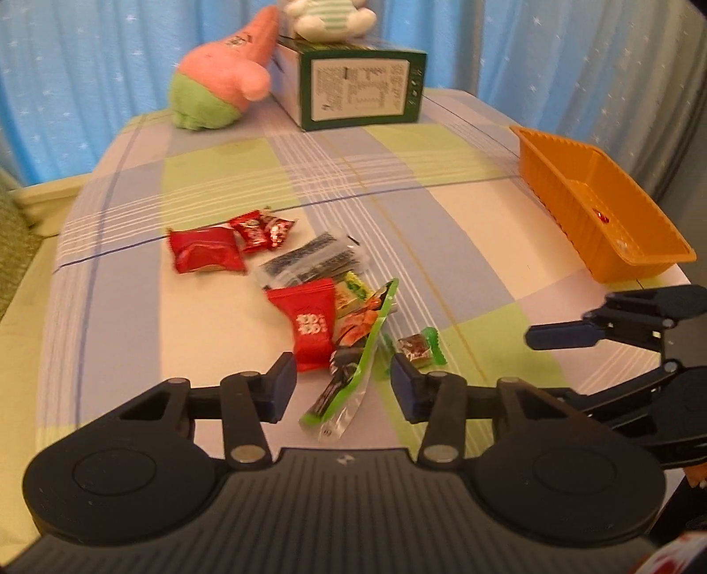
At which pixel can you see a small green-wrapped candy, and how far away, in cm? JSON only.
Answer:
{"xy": [418, 348], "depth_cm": 21.7}

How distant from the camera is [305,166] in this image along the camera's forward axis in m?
0.380

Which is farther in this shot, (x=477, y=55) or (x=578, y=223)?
(x=477, y=55)

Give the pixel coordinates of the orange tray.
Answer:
(596, 212)

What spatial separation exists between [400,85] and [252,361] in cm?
44.8

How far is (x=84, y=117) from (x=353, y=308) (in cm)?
104.5

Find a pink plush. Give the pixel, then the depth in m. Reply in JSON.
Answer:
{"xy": [221, 83], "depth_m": 0.392}

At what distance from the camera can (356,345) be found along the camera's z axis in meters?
0.188

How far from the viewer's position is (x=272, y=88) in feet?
1.791

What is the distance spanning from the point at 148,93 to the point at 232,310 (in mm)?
785

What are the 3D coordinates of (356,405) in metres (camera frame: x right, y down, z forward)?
(0.007, 0.079, 0.194)

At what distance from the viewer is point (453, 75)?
0.708 meters

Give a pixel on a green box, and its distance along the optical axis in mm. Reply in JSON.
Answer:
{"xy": [358, 88], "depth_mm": 427}

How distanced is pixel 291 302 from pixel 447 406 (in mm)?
154

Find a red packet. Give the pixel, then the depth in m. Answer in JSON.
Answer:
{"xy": [206, 251], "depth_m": 0.248}

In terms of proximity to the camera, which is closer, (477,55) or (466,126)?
(466,126)

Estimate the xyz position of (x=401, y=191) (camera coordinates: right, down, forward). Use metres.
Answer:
(0.064, -0.099, 0.362)

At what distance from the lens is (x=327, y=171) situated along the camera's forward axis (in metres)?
0.376

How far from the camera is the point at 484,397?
9.0 centimetres

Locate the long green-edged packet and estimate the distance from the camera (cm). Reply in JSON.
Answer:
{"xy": [353, 353], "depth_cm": 18.3}

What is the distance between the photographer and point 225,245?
0.839 feet

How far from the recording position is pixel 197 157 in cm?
39.3
